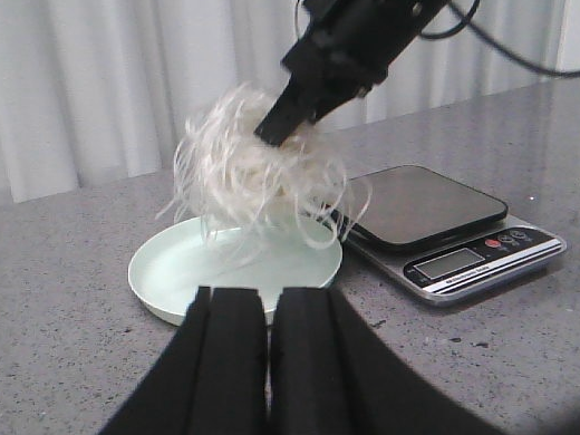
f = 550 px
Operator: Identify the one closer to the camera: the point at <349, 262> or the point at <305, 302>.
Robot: the point at <305, 302>
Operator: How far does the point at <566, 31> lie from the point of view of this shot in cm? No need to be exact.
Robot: approx. 106 cm
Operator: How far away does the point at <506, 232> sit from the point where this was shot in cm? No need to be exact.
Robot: approx. 48 cm
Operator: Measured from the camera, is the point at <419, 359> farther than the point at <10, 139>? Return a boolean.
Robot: false
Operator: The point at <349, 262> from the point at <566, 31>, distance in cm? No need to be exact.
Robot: approx. 84 cm
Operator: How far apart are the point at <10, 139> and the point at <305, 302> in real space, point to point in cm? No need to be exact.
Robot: approx. 65 cm
